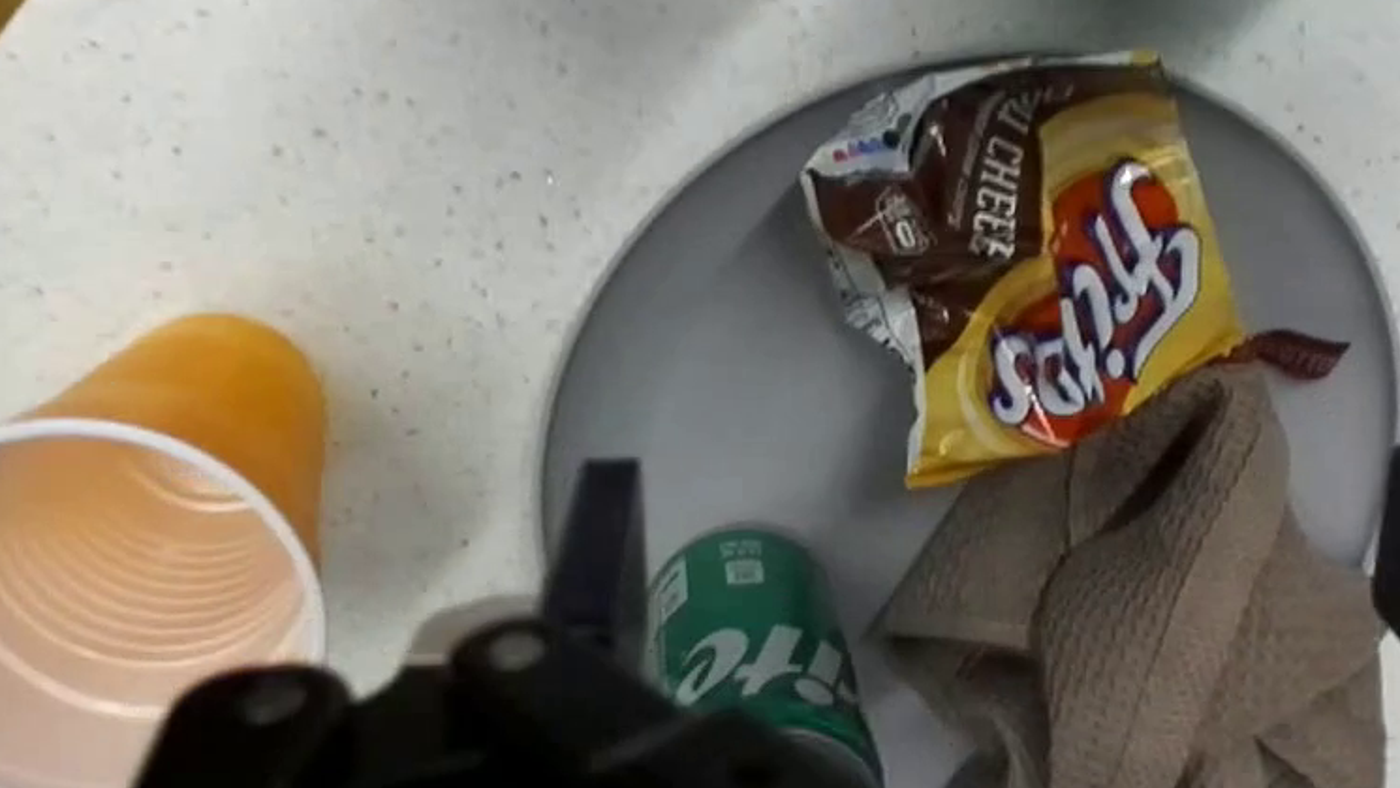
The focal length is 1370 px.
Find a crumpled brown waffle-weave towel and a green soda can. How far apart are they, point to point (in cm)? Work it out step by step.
Crumpled brown waffle-weave towel: at (1173, 610), depth ≈ 36.3 cm
Green soda can: at (763, 642), depth ≈ 35.0 cm
Gap across the image ≈ 10.8 cm
Depth gap = 36.3 - 35.0 = 1.3 cm
Straight-line distance = sqrt(gap across the image^2 + depth gap^2) = sqrt(10.8^2 + 1.3^2) = 10.9 cm
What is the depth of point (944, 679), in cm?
44.1
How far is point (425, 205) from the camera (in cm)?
37.3
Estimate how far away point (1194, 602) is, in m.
0.360
